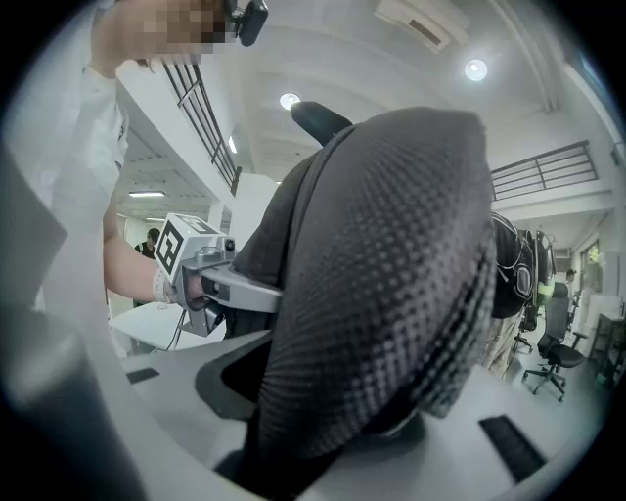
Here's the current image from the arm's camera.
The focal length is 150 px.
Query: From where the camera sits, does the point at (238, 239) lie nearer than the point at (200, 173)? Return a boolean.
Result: false
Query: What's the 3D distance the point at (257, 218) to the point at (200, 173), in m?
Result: 2.03
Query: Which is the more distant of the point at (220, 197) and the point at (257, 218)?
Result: point at (257, 218)
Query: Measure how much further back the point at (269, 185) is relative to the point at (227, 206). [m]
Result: 0.70
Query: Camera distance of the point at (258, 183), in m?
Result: 3.85
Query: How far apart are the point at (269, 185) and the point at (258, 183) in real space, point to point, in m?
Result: 0.31
